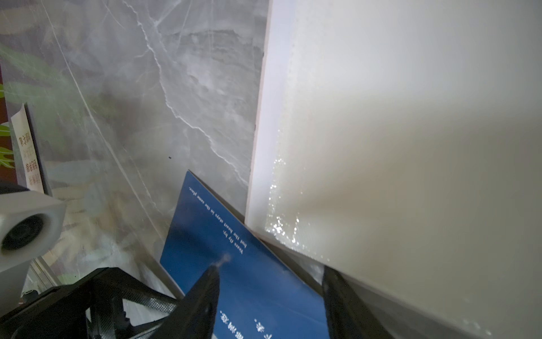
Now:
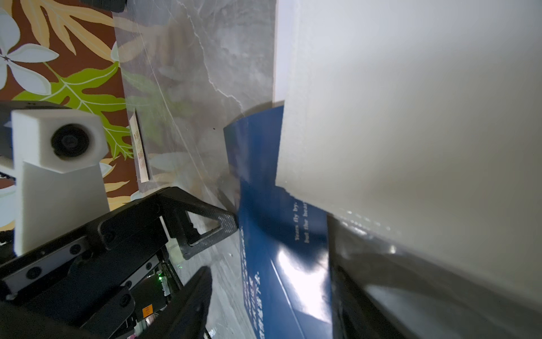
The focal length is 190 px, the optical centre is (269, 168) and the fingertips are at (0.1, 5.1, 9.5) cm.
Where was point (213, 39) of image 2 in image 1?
[176, 62]
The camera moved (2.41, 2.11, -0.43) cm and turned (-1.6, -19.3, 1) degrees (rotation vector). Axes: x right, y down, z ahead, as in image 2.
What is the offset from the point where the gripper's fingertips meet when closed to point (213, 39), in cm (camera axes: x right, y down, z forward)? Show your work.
In image 1: (176, 62)
Lens distortion: small
Corrected for the turn = (176, 62) rotated by (1.6, 19.3, -1) degrees = (244, 67)
Shift in x = 244 − 213 = 31 px
Pixels from centre = 244 − 269 = -25 px
Depth = (focal length × move right − pixels from centre × move ahead) ÷ shift = (190 × 2.41 − (-25) × (-0.43)) ÷ 31 = (457.9 − 10.75) ÷ 31 = 447.15 ÷ 31 = 14.4 cm
Right of the camera ≈ -4.3 cm
Down from the camera ≈ -9.1 cm
Offset = (right, down, depth) − fingertips = (-4.3, -9.1, 14.4) − (0.1, 5.1, 9.5) = (-4.4, -14.2, 4.9) cm
Between the fingers? no
